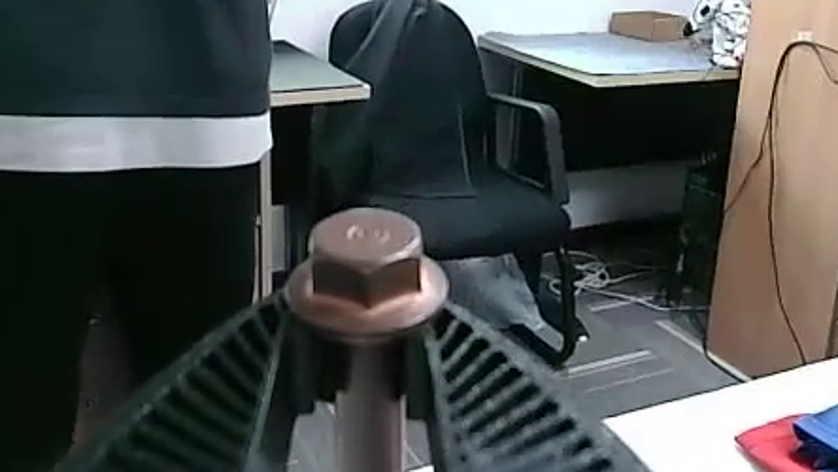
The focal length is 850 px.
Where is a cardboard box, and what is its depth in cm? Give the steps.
Position in the image: (650, 27)
Edge pixels: (610, 26), (686, 26)
Apparent size = 686 - 610 = 76 px
Physical size ≈ 23.1 cm
Depth = focal length · physical size / apparent size = 850 · 23.1 / 76 = 258.4 cm
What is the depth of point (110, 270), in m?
1.000
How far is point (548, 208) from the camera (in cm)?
207.8
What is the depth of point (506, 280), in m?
2.621
